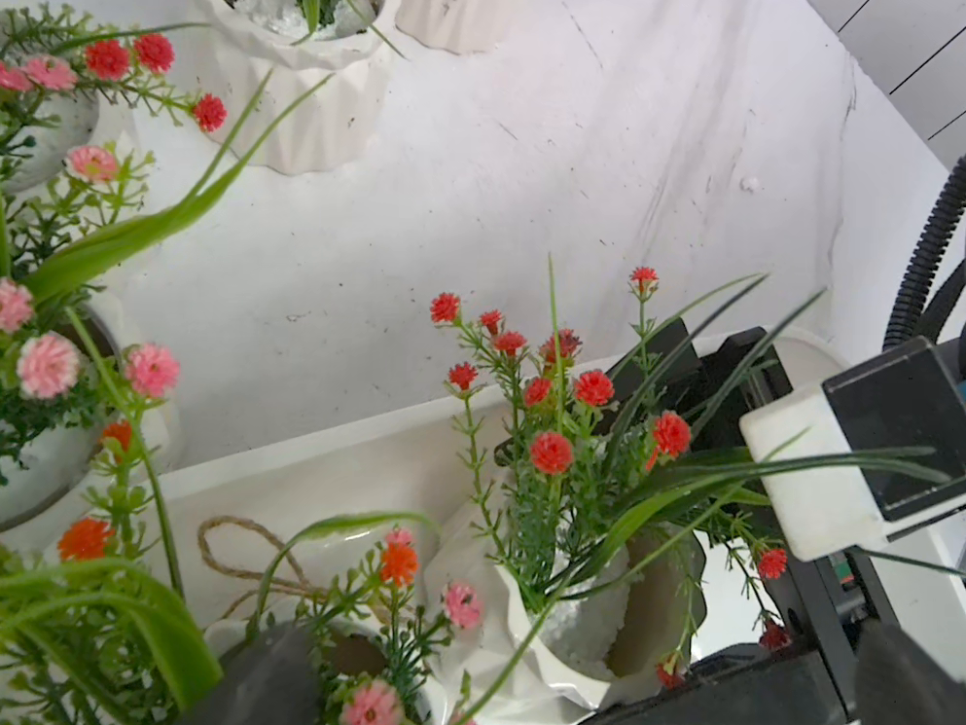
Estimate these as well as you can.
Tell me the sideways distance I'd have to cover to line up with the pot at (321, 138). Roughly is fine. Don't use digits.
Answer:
left by one hundred seventeen millimetres
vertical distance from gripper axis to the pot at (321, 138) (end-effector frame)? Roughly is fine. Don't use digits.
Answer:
up by six millimetres
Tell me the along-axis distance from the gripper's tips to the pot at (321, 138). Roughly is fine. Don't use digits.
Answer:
two hundred forty-four millimetres
